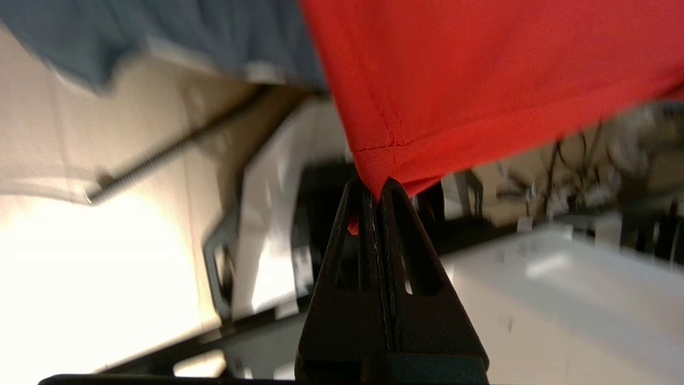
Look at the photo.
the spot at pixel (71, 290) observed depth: 70.3 cm
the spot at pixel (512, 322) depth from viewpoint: 27.4 cm
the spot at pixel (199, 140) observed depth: 70.6 cm
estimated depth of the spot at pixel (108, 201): 67.5 cm
